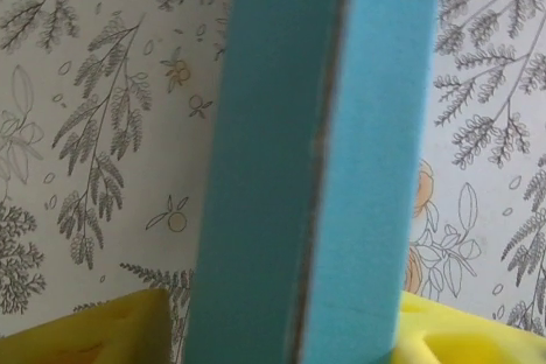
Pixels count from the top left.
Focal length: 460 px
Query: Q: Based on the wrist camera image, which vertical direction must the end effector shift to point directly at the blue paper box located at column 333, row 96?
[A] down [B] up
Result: B
